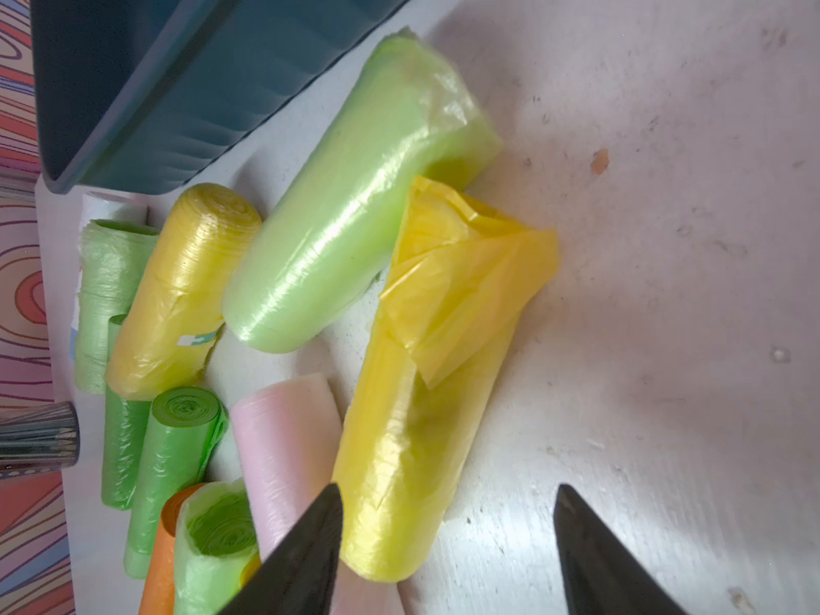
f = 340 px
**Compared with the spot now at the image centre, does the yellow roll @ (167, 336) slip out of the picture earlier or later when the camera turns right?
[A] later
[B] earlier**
B

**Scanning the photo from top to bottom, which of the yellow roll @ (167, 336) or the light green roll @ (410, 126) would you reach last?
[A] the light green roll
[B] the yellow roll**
B

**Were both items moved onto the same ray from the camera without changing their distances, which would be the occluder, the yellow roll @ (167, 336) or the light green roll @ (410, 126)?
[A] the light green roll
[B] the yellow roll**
A

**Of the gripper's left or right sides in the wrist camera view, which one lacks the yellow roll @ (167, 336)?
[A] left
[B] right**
B

